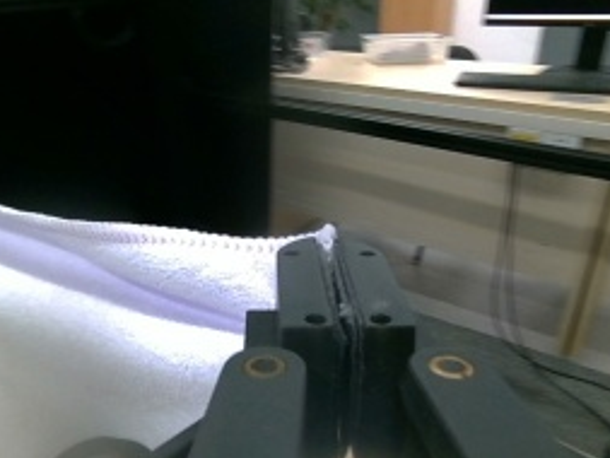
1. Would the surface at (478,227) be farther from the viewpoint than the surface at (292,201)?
Nope.
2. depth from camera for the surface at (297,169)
Looks like 1.94 m.
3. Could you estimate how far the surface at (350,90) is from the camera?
Maybe 1.66 m.
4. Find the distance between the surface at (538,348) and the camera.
Roughly 1.61 m from the viewpoint.
